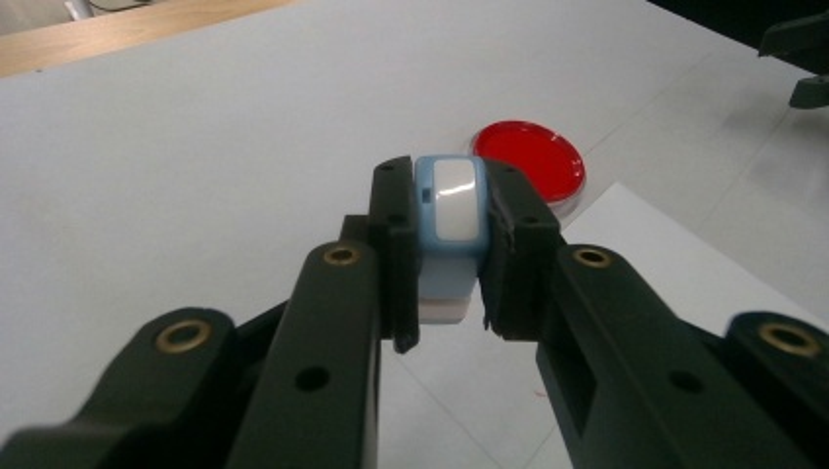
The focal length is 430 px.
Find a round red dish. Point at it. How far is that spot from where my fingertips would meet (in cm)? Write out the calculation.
Where the fingertips would meet: pixel (433, 216), depth ≈ 10.8 cm
Round red dish: pixel (517, 141), depth ≈ 29.3 cm
Forward = object depth − fingertip depth = 29.3 − 10.8 = 18.5 cm
Right of the fingertips ≈ 6.6 cm
Down from the fingertips ≈ -6.0 cm
Distance = √(forward² + right² + down²) = √(18.5² + 6.6² + (-6.0)²) = 20.5 cm
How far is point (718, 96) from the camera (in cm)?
39.9
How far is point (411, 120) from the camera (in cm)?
31.3
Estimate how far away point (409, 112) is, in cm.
31.8
